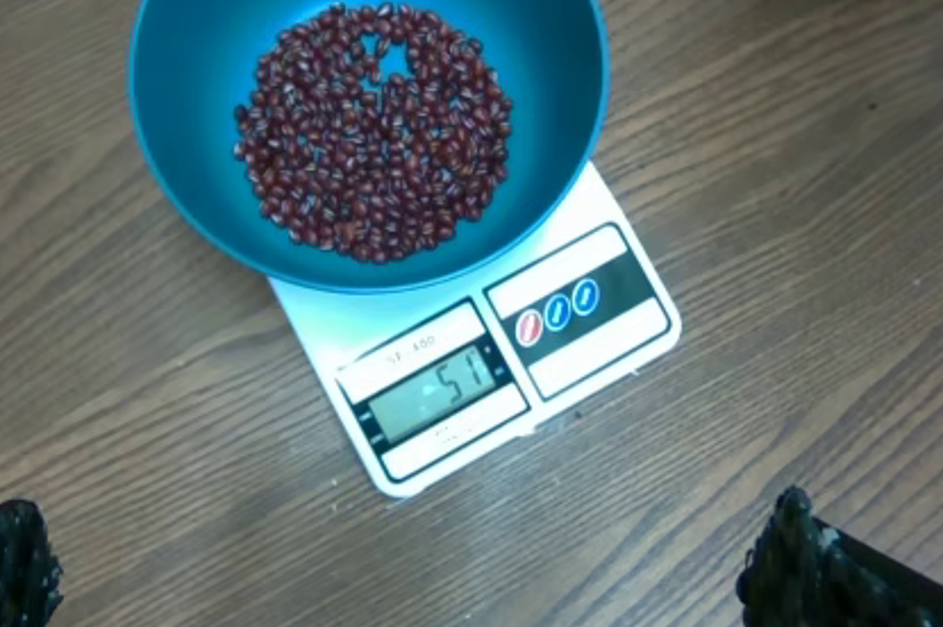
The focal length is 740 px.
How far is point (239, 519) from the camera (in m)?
0.321
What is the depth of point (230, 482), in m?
0.325
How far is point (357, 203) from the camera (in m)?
0.307
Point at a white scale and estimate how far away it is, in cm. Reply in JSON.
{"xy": [460, 360], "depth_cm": 31.8}
